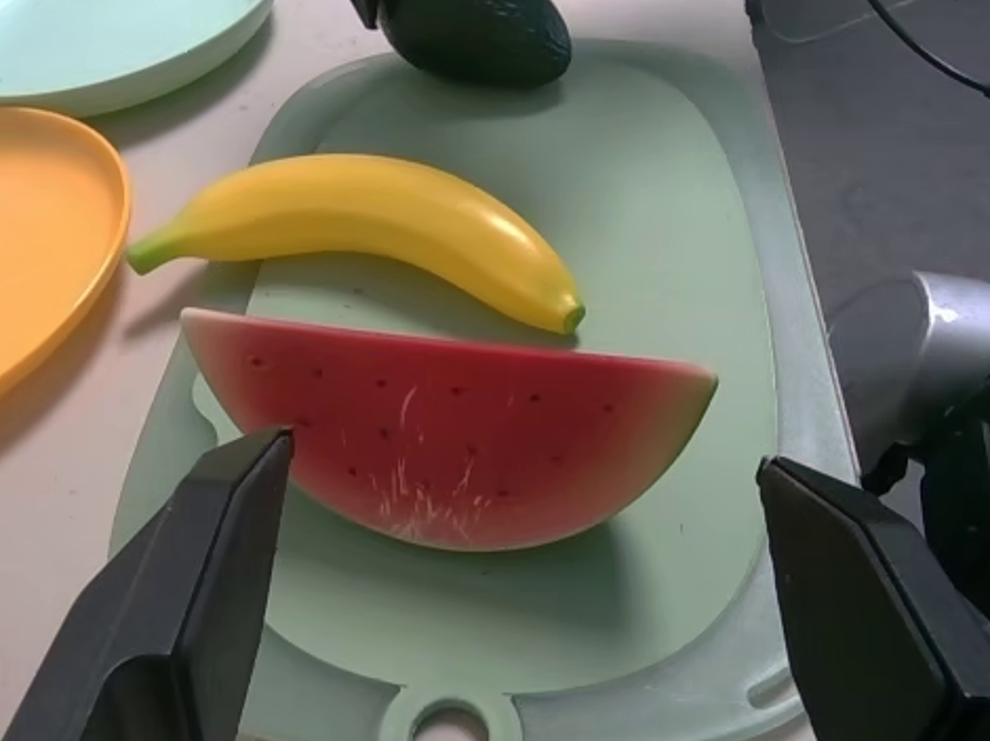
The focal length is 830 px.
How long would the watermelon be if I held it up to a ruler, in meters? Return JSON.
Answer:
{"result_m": 0.111}
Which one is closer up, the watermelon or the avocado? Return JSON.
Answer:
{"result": "watermelon"}
